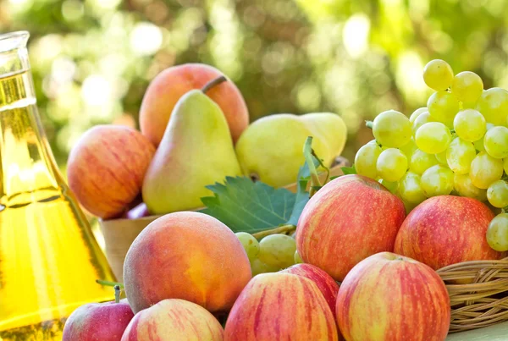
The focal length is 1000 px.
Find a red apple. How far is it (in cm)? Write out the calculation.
Location: (348, 224)
Edge pixels: (300, 255), (393, 195)
Apparent size = √((393 - 300)² + (255 - 195)²) = 111 px
Actual size ≈ 6.3 cm
Distance = focal length × actual size / apparent size = 1000 × 6.3 / 111 = 56.8 cm
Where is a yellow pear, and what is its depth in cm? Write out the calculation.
Location: (190, 156)
Edge pixels: (164, 212), (213, 101)
Apparent size = √((213 - 164)² + (212 - 101)²) = 121 px
Actual size ≈ 9.8 cm
Distance = focal length × actual size / apparent size = 1000 × 9.8 / 121 = 81.0 cm
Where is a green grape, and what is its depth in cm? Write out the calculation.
Location: (392, 129)
Edge pixels: (374, 121), (410, 137)
Apparent size = √((410 - 374)² + (137 - 121)²) = 39 px
Actual size ≈ 2.3 cm
Distance = focal length × actual size / apparent size = 1000 × 2.3 / 39 = 59.0 cm
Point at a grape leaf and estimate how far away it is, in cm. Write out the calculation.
Location: (249, 205)
Edge pixels: (201, 200), (292, 209)
Apparent size = √((292 - 201)² + (209 - 200)²) = 91 px
Actual size ≈ 6.5 cm
Distance = focal length × actual size / apparent size = 1000 × 6.5 / 91 = 71.4 cm
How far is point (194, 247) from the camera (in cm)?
53.9
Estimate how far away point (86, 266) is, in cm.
69.2
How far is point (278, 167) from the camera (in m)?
0.818
